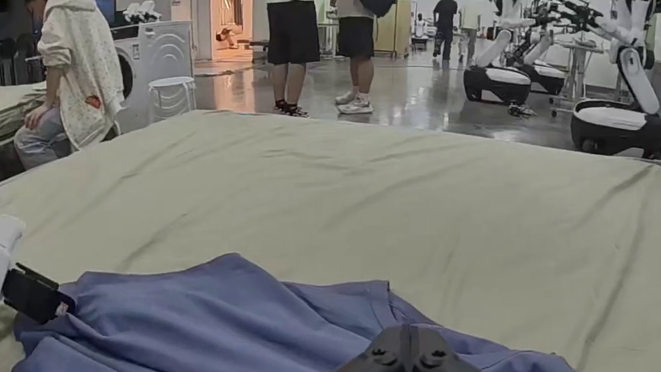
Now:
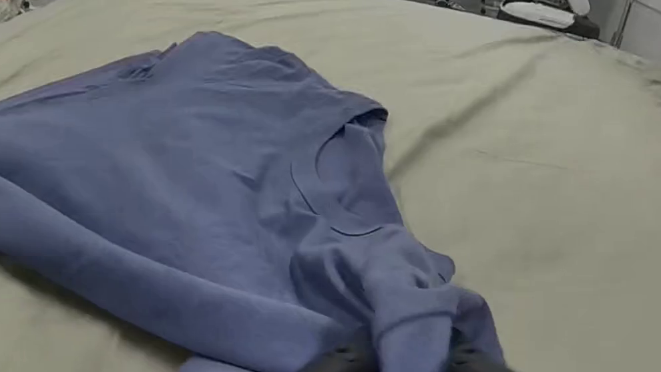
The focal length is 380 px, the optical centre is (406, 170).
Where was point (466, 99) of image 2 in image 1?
[602, 285]
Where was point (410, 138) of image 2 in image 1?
[572, 343]
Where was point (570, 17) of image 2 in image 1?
[642, 117]
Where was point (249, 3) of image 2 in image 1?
[366, 157]
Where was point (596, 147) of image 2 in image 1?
out of view
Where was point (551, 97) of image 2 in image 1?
out of view
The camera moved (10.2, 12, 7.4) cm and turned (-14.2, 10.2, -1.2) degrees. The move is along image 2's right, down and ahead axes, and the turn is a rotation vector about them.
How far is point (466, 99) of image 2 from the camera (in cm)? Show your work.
In image 1: (602, 285)
Lens distortion: too large to triangulate
Depth ≈ 43.7 cm
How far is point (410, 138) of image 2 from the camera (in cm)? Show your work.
In image 1: (572, 343)
Lens distortion: too large to triangulate
Depth ≈ 34.0 cm
